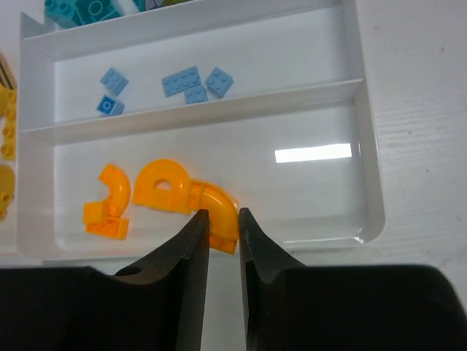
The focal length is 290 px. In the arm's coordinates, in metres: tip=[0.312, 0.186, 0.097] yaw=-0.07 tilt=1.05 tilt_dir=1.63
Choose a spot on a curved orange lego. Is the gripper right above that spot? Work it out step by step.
Curved orange lego: pixel (219, 201)
Going straight down, the gripper lands at: (225, 215)
Error right in the image ≈ -0.004 m
Error up in the image ≈ 0.008 m
Image right, in the arm's axes = (cos(yaw), sin(yaw)) = (cos(-0.07), sin(-0.07)) = (0.998, -0.070)
Image up, in the arm's axes = (-sin(yaw), cos(yaw)) = (0.070, 0.998)
Move = error right * image right + error up * image up = -0.004 * (0.998, -0.070) + 0.008 * (0.070, 0.998) = (-0.003, 0.008) m
Goal = tip + move = (0.312, 0.186) + (-0.003, 0.008) = (0.309, 0.194) m
Distance to move = sqrt((-0.003)^2 + 0.008^2) = 0.009 m
Lined up (within 0.02 m)? 0.009 < 0.02, so yes
